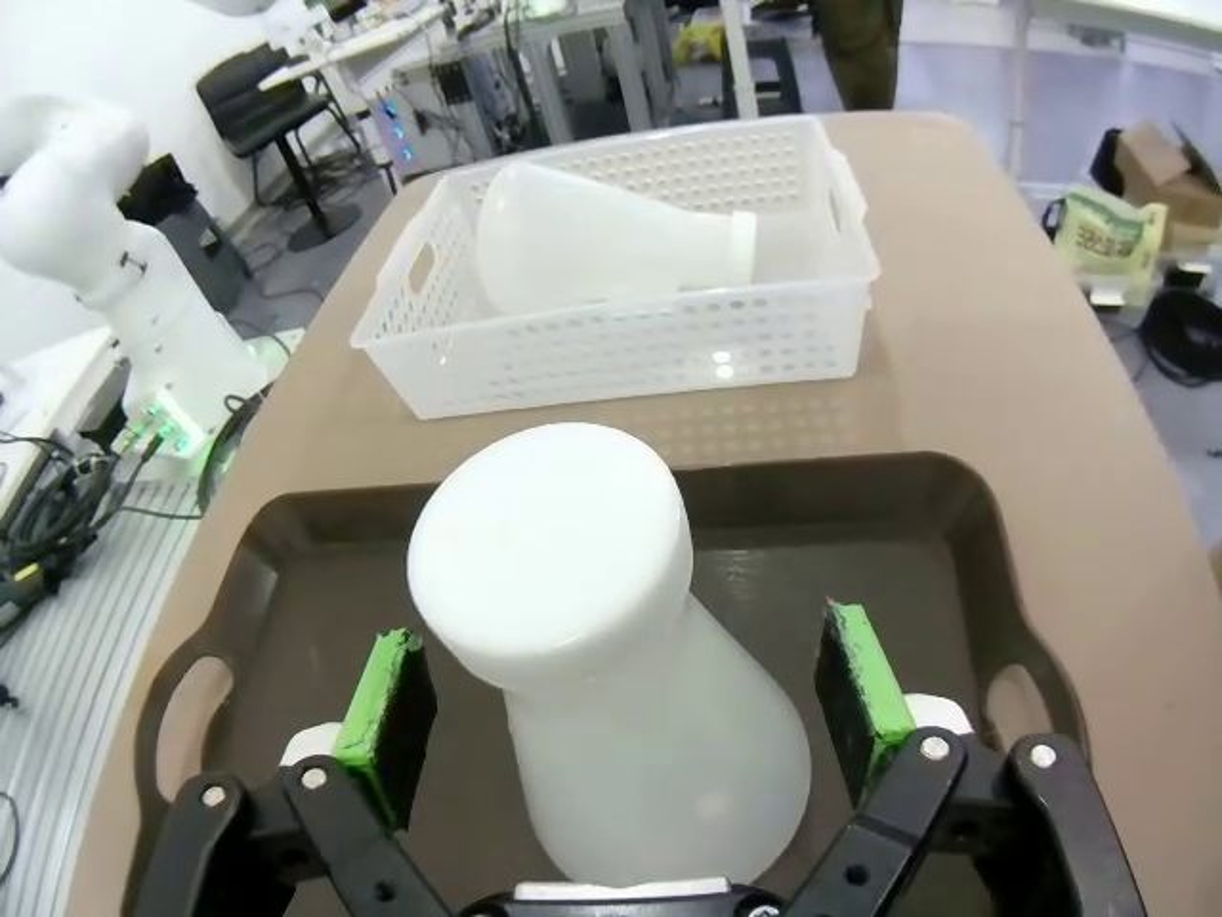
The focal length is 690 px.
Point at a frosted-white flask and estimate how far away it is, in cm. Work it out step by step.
Position in the image: (562, 237)
Opposite edges: (478, 237), (755, 237)
Span in pixels = 755 − 478 = 277 px
Real span ≈ 16.5 cm
Depth = focal length × real span / span in pixels = 690 × 16.5 / 277 = 41.1 cm
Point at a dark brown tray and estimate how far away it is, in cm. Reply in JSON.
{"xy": [898, 535], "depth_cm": 29.2}
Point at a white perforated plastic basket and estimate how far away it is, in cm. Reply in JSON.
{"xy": [451, 354], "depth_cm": 36.6}
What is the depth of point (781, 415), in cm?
35.9
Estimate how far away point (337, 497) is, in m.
0.357
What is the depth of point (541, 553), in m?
0.113
